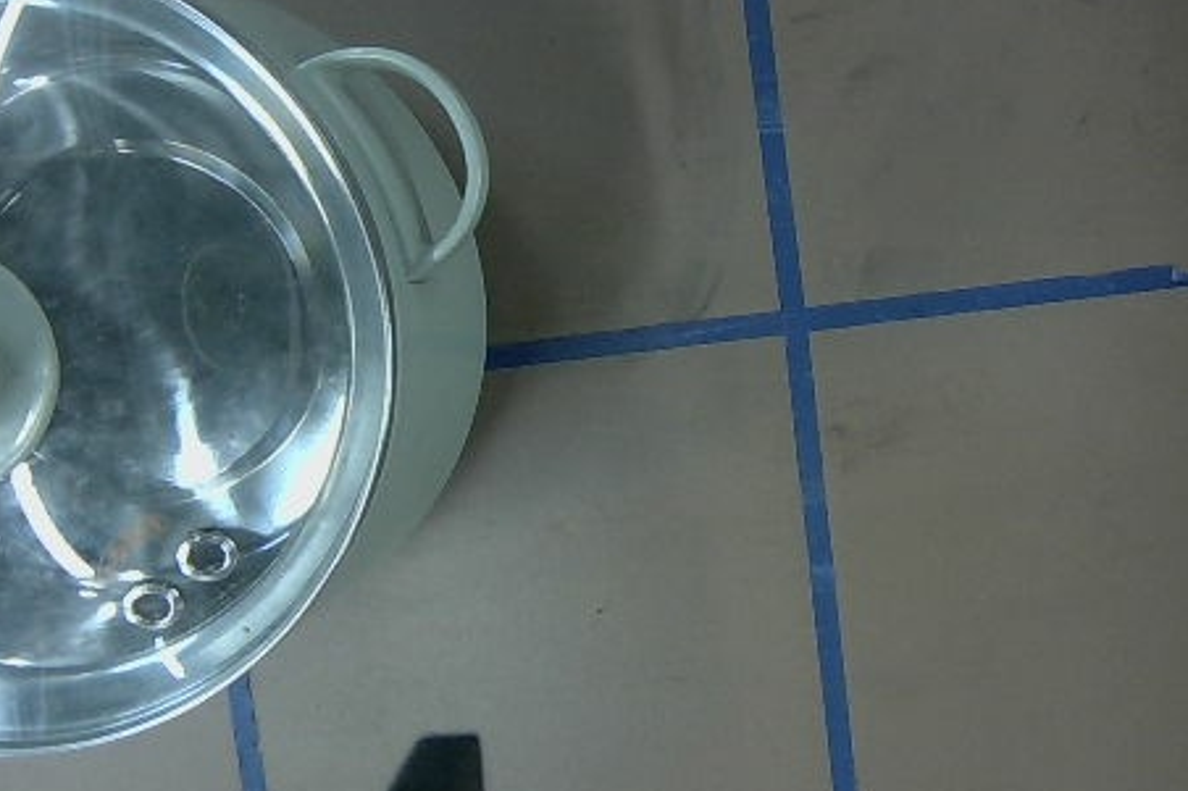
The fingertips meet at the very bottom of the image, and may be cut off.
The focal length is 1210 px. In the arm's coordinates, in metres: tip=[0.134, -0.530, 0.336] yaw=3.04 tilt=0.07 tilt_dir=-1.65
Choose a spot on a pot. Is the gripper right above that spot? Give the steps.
Pot: pixel (198, 298)
Where the gripper would land: (790, 431)
Offset right in the image ≈ -0.196 m
Offset up in the image ≈ 0.059 m
Image right, in the arm's axes = (cos(yaw), sin(yaw)) = (cos(3.04), sin(3.04)) = (-0.995, 0.101)
Image up, in the arm's axes = (-sin(yaw), cos(yaw)) = (-0.101, -0.995)
Move = offset right × image right + offset up × image up = -0.196 × (-0.995, 0.101) + 0.059 × (-0.101, -0.995) = (0.189, -0.079) m
Goal = tip + move = (0.134, -0.530) + (0.189, -0.079) = (0.323, -0.609) m
Length of the move = √(0.189² + (-0.079)²) = 0.205 m
Lined up (within 0.02 m)? 0.205 ≥ 0.02, so no
